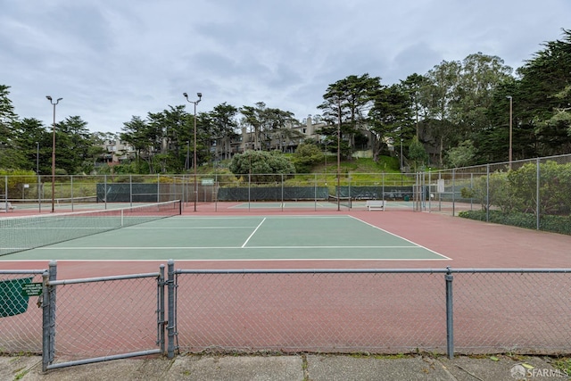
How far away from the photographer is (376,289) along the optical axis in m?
5.61

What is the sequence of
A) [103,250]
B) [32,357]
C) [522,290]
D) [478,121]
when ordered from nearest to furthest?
[32,357], [522,290], [103,250], [478,121]

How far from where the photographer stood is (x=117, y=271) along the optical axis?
22.8 feet

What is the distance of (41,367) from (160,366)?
1190 mm

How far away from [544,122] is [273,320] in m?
40.9

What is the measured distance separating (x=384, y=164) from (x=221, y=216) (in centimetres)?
5379

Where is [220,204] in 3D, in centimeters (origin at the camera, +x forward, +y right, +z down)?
(3453, -701, 155)

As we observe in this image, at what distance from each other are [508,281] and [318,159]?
62.3 metres

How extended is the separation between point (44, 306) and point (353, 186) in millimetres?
37975

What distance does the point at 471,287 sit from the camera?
5672 millimetres

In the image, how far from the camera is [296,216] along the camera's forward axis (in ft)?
69.1

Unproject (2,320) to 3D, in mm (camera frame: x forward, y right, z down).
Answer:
(4430, -3935, 1810)

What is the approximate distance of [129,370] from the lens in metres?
3.14

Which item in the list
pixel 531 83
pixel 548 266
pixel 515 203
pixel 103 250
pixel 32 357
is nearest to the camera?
pixel 32 357

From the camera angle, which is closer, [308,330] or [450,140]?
[308,330]

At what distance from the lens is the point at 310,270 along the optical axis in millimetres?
3281

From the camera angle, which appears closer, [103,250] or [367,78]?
[103,250]

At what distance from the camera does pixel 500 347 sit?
354 centimetres

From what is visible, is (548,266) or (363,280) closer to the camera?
(363,280)

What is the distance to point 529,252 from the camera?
8.91 m

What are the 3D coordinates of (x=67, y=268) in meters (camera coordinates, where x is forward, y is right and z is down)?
(7.24, -4.95, 1.76)

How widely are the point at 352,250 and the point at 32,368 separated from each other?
7.43 m

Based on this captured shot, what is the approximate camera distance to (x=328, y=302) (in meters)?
4.98
